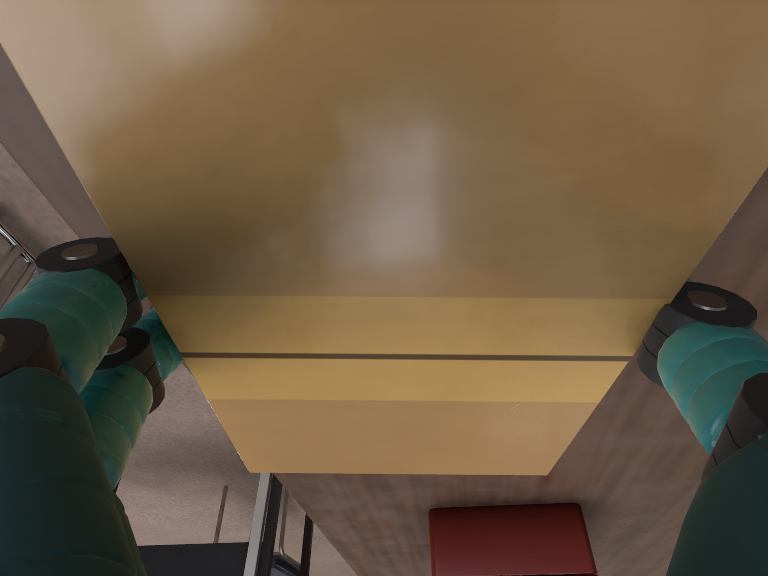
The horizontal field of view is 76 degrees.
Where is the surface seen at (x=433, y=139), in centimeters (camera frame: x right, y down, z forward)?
(0.7, -2.2, 7.3)

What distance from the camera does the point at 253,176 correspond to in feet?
0.256

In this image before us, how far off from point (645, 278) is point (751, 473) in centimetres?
4.1

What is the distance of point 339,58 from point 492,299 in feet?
0.187

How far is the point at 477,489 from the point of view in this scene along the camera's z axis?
0.516 metres

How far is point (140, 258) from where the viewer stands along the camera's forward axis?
93mm

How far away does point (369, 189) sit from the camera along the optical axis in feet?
0.262

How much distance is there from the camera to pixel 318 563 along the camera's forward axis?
4.671m

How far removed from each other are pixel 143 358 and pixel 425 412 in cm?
7.5

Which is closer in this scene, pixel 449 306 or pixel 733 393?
pixel 733 393

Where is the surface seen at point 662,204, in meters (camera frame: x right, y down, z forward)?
(0.046, -0.014, 0.082)

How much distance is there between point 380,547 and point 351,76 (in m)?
0.747

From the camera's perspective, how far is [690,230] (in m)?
0.086

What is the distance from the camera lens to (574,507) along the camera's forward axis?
1.771ft

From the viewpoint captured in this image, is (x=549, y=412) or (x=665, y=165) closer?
(x=665, y=165)

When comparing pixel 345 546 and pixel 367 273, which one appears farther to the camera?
pixel 345 546

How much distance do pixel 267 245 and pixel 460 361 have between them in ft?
0.184

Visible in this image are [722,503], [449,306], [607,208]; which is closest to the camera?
[722,503]

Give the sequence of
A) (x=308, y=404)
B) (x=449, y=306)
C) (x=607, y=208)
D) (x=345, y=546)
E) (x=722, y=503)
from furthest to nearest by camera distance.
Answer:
(x=345, y=546)
(x=308, y=404)
(x=449, y=306)
(x=607, y=208)
(x=722, y=503)

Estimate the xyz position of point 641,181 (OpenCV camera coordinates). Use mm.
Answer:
(41, -17, 78)

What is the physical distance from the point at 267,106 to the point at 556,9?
39 mm

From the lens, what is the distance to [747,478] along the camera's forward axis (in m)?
0.064

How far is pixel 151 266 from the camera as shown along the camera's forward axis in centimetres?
9.5
